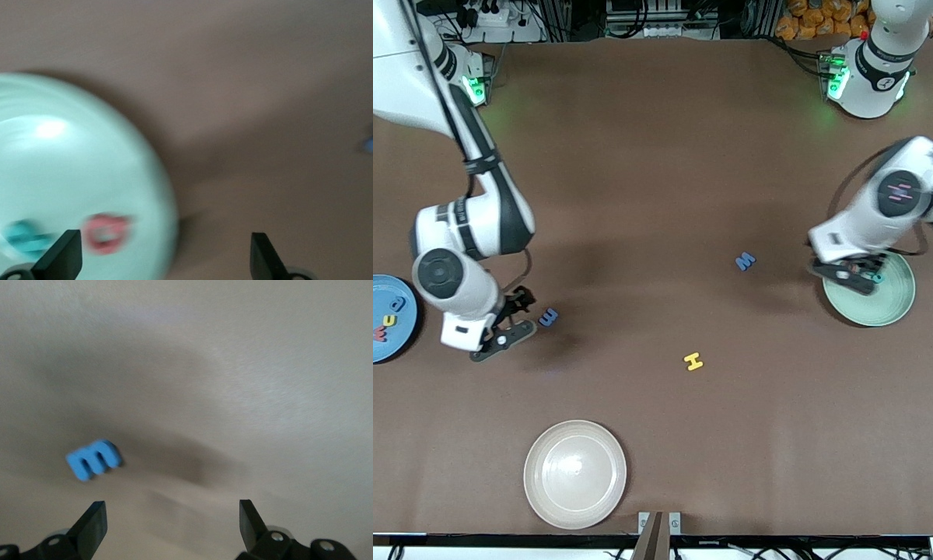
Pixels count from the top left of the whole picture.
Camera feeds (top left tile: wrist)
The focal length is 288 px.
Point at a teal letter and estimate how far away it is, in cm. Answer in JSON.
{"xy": [25, 237], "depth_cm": 22.2}
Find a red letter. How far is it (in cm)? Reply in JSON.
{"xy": [107, 232], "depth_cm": 21.6}
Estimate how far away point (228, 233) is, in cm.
22.4
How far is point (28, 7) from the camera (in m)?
0.188
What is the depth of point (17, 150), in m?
0.209
